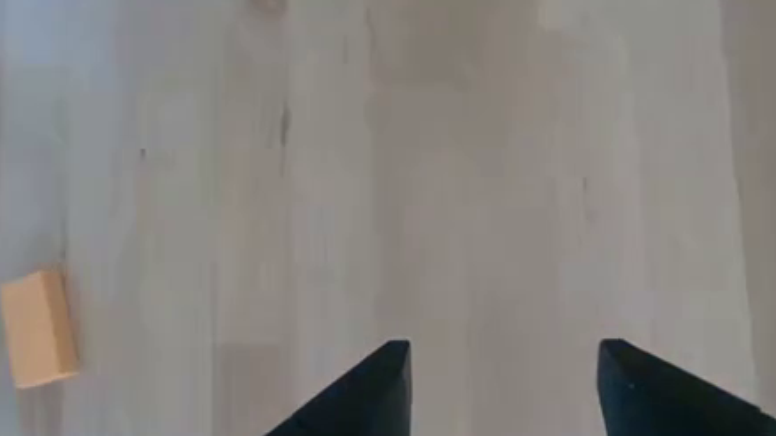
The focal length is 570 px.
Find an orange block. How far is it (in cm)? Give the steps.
Pixel: (39, 327)
Endpoints: (29, 273), (48, 383)
Apparent size = √((48 − 29)² + (383 − 273)²) = 112 px
True size ≈ 6.4 cm
Depth = focal length × true size / apparent size = 570 × 6.4 / 112 = 32.6 cm
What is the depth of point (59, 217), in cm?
34.3
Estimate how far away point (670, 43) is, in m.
0.30
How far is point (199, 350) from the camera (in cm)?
32.1
